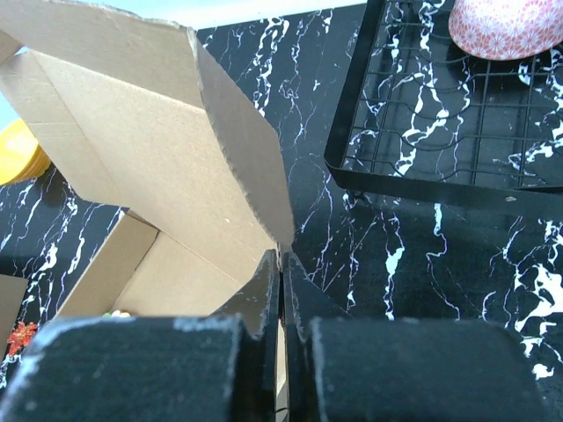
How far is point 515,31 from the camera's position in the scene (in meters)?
0.310

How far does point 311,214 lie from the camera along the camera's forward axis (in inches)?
14.81

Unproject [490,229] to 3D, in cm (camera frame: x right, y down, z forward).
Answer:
(18.5, 1.3, 30.7)

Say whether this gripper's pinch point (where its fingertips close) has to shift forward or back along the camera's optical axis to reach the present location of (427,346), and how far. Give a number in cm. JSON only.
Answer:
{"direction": "back", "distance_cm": 11.7}

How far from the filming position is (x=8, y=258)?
538mm

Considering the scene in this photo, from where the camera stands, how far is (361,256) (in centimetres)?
34.1

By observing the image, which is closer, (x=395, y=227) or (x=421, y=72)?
(x=395, y=227)

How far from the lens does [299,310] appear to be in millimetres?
83

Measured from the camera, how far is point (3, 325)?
1.536 ft

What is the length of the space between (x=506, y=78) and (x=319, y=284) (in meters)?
0.285

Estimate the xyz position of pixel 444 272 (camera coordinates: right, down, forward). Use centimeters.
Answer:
(14.4, 5.2, 30.9)

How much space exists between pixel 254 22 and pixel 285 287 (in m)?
0.529

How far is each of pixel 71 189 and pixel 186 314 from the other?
312 mm

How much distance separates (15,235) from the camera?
55.3 centimetres

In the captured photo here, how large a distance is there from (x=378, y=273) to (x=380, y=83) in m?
0.225

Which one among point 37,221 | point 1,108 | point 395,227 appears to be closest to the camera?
point 395,227

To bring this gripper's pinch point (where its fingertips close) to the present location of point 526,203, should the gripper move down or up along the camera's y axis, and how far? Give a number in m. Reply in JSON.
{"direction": "up", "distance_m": 0.028}

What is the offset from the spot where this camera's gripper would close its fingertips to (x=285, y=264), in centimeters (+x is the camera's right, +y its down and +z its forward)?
(0.2, -0.1, -2.4)

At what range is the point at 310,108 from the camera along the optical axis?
0.427 meters

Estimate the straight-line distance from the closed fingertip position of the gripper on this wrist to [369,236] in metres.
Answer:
0.214

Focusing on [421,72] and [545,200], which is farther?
[421,72]

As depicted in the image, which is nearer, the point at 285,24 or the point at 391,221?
the point at 391,221

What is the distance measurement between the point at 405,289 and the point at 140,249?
1.031 feet

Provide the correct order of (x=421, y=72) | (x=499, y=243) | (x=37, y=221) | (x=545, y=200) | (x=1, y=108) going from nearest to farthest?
(x=545, y=200) < (x=499, y=243) < (x=421, y=72) < (x=37, y=221) < (x=1, y=108)

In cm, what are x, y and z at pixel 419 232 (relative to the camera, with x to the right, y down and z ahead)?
(12.8, 1.7, 32.9)

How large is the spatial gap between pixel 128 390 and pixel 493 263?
33.2cm

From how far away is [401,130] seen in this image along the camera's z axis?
1.224ft
